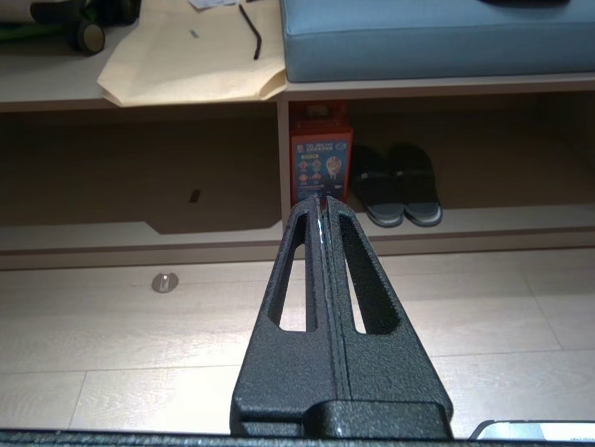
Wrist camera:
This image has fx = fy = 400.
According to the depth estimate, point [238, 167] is 41.9 inches from the camera.
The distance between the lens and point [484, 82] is 26.0 inches.
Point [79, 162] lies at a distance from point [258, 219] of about 21.6 inches.
